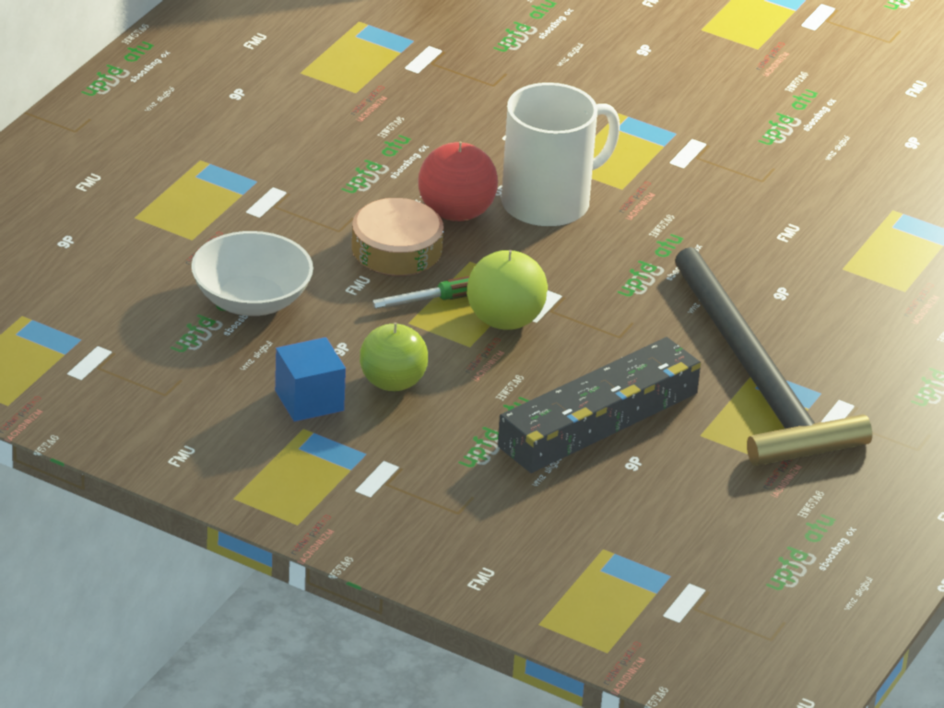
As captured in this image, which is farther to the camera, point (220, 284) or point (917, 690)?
point (917, 690)

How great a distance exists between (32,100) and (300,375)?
554mm

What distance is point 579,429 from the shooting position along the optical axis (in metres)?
3.33

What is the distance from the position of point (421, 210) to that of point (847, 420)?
47.3cm

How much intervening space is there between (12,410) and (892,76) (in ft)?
3.38

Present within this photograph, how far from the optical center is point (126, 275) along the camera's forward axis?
11.530ft

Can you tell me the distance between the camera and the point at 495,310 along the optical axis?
3.44 meters

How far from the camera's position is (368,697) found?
14.553 feet

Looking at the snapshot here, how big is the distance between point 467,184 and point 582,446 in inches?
13.50

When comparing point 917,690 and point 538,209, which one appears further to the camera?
point 917,690

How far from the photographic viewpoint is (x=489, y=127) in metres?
3.74

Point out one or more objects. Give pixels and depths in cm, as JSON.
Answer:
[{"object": "box", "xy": [598, 404], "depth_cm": 333.8}, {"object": "bowl", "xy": [252, 272], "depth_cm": 351.8}]

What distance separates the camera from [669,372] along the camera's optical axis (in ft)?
11.09

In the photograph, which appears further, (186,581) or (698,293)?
(186,581)

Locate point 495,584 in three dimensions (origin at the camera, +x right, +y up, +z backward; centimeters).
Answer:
(2.0, -19.4, -319.6)

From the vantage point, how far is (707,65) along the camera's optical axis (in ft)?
12.63

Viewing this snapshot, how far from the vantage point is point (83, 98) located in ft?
12.28

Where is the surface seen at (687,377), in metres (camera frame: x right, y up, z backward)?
(0.193, -0.021, -3.394)
